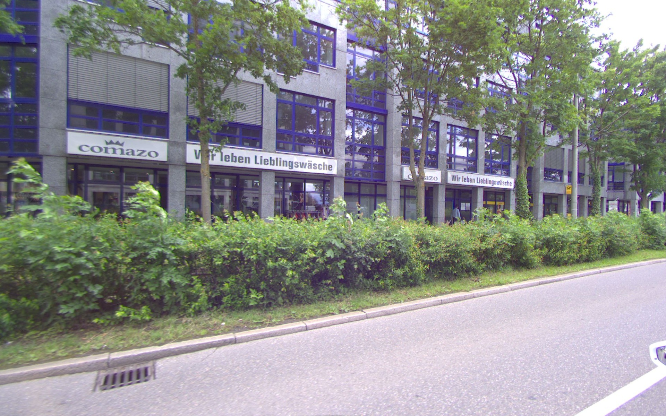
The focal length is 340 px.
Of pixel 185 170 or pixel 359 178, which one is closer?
pixel 185 170

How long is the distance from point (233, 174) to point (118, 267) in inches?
531

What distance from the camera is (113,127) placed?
12395 mm

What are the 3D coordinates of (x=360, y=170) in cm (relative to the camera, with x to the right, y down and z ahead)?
(137, -214, 1891)

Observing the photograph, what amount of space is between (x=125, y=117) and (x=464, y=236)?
12.4 metres

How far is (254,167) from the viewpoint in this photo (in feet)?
48.6

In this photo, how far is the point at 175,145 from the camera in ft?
43.7

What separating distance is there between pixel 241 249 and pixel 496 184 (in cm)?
2286

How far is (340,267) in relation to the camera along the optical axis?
617 cm

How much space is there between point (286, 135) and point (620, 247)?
13.7m

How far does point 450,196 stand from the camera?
2561 centimetres

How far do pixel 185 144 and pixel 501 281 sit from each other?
1191 centimetres

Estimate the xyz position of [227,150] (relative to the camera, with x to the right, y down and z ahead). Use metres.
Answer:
(-4.50, -2.41, 14.21)

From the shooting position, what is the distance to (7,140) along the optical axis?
1164cm

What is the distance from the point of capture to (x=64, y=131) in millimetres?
11440

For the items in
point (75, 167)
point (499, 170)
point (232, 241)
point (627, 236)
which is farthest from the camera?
point (499, 170)

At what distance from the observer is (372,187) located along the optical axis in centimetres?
2186

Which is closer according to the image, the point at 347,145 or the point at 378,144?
the point at 347,145

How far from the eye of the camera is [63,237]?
4.25 m

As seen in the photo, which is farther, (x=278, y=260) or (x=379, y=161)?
(x=379, y=161)

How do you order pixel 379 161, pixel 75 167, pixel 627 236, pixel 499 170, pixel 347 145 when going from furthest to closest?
pixel 499 170
pixel 379 161
pixel 347 145
pixel 75 167
pixel 627 236

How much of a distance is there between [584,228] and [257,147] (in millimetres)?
12445

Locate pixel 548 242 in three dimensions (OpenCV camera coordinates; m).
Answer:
(5.81, 0.84, 9.33)
